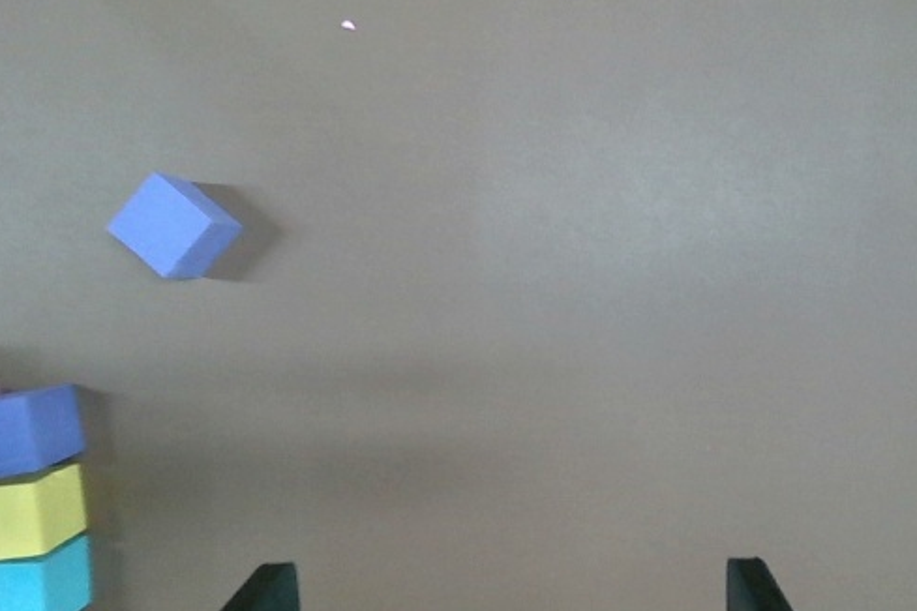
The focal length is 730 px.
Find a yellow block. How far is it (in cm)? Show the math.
Location: (10, 516)
Opposite edges: (12, 478), (28, 555)
Size in the image = √((28 − 12)² + (555 − 478)²) = 79 px
Physical size ≈ 6.3 cm
Distance = focal length × physical size ÷ size in the image = 730 × 6.3 ÷ 79 = 58.2 cm
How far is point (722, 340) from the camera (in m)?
0.64
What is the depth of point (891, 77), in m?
0.63
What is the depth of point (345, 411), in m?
0.63
